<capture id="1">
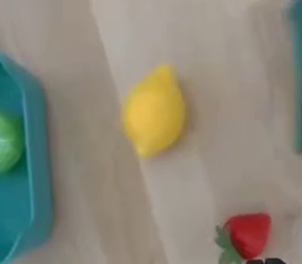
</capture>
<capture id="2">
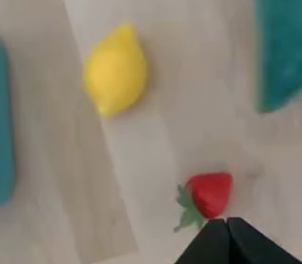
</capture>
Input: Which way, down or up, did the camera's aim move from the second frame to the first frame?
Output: up
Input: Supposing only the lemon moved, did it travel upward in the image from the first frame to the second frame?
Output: yes
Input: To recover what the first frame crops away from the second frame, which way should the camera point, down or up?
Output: down
